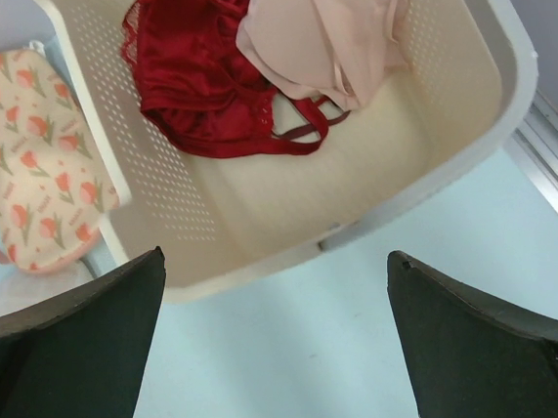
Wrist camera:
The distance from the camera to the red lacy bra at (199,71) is 37.6 cm.
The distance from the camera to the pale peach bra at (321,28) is 33.7 cm.
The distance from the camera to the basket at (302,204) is 40.5 cm.
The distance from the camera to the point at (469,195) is 36.8 cm.
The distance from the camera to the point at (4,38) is 49.7 cm.
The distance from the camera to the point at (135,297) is 11.8 cm.
